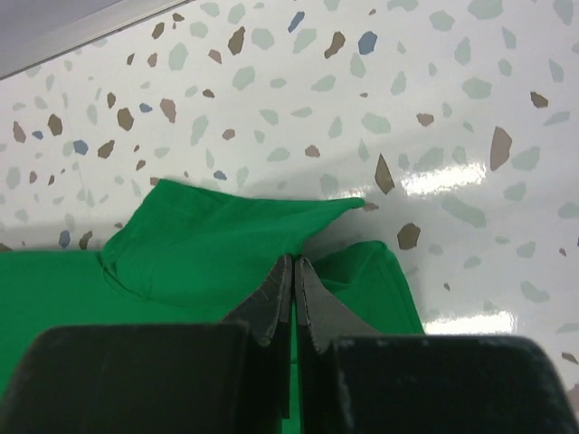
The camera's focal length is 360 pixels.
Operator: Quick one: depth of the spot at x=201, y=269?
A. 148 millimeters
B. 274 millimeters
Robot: B. 274 millimeters
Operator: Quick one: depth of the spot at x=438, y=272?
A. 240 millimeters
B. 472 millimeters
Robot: A. 240 millimeters
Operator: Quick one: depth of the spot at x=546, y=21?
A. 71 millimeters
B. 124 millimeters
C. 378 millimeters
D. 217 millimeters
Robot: D. 217 millimeters
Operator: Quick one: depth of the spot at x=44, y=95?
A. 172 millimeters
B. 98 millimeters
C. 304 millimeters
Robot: C. 304 millimeters
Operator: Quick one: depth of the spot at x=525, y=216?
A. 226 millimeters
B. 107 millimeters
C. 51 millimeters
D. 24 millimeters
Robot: A. 226 millimeters
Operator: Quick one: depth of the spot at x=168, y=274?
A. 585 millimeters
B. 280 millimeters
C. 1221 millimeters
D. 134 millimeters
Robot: B. 280 millimeters
